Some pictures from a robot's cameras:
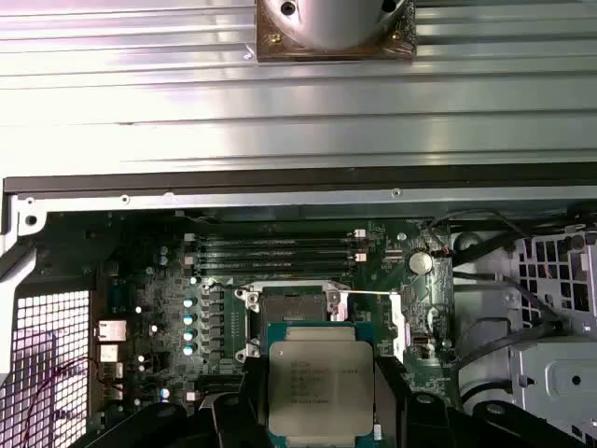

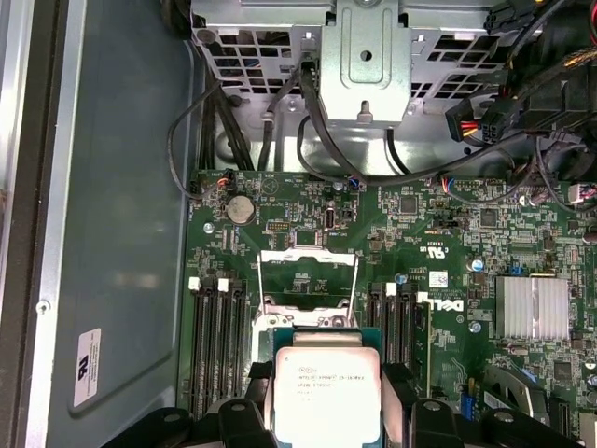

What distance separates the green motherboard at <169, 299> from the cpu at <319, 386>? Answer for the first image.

218mm

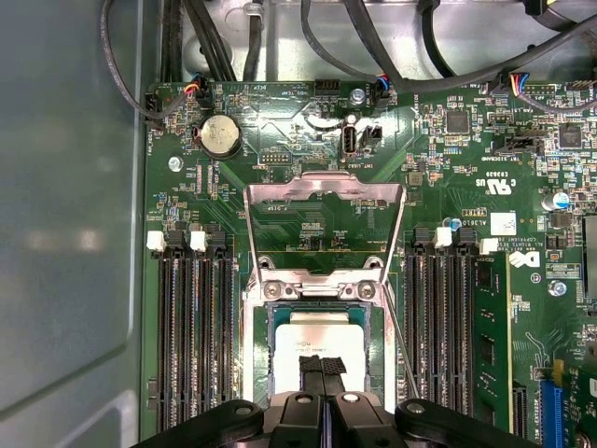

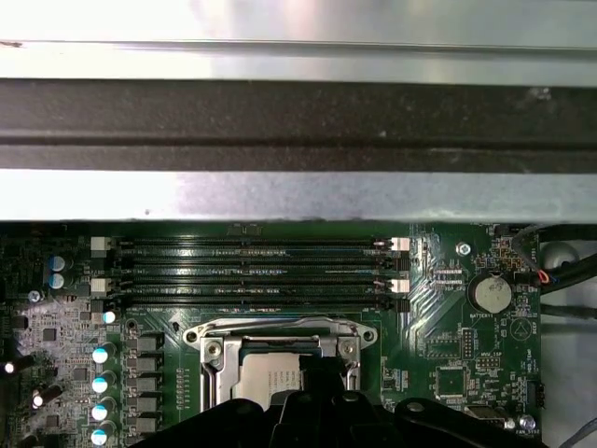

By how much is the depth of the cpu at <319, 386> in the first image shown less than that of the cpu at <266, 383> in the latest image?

35mm

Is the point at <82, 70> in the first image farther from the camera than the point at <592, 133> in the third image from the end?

Yes

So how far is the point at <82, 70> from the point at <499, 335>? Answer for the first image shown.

482mm

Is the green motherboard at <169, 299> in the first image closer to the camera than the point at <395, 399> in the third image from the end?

No

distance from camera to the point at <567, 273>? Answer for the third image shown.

185mm

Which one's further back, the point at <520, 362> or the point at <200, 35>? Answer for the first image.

The point at <200, 35>

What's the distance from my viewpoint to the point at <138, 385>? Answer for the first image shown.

319mm

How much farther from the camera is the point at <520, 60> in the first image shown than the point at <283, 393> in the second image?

218mm

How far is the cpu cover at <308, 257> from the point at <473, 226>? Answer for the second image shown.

122mm

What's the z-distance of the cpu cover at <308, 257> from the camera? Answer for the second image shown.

270mm

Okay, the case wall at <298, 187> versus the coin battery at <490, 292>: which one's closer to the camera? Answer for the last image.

The case wall

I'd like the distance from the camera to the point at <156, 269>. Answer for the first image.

333mm

